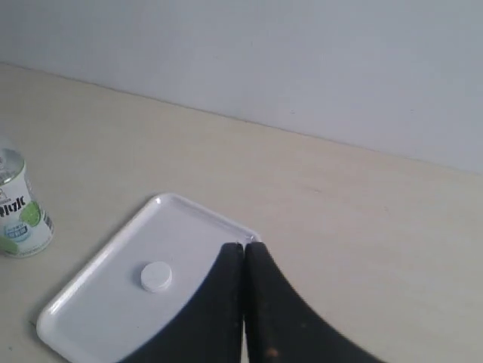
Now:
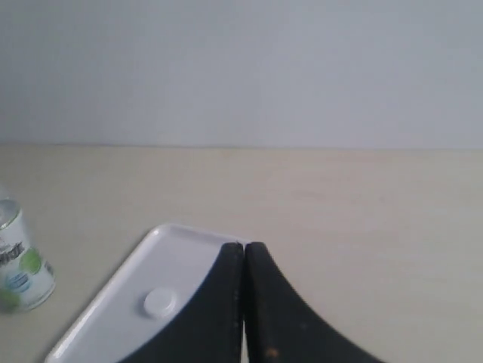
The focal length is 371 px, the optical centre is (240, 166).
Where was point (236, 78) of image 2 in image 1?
[266, 50]
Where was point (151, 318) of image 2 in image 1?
[147, 291]
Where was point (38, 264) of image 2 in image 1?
[37, 217]
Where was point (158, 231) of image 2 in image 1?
[159, 199]
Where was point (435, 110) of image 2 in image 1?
[462, 127]
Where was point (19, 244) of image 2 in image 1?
[21, 199]
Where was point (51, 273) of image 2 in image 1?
[49, 226]
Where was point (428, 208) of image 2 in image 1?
[431, 226]
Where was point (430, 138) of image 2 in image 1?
[448, 152]
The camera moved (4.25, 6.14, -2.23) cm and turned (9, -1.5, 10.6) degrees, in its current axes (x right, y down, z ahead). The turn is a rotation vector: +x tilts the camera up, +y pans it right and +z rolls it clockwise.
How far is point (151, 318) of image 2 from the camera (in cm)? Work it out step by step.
Match in image 1: (147, 291)
Lens distortion: small
Without the rotation = (147, 291) rotated by (-9, 1.5, -10.6) degrees = (183, 374)
Shift in y = 374 - 318 = 56 px
Pixels from centre = 374 - 166 = 208 px
Depth = (focal length × move down - pixels from centre × move ahead) / shift = (371 × 6.14 - 208 × (-2.23)) / 56 = (2277.94 - (-463.84)) / 56 = 2741.78 / 56 = 49.0 cm
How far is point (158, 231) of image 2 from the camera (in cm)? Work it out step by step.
Match in image 1: (159, 199)
Lens distortion: small
Without the rotation = (159, 199) rotated by (-9, 1.5, -10.6) degrees = (180, 272)
Shift in y = 272 - 231 = 41 px
Pixels from centre = 272 - 166 = 106 px
Depth = (focal length × move down - pixels from centre × move ahead) / shift = (371 × 6.14 - 106 × (-2.23)) / 41 = (2277.94 - (-236.38)) / 41 = 2514.32 / 41 = 61.3 cm
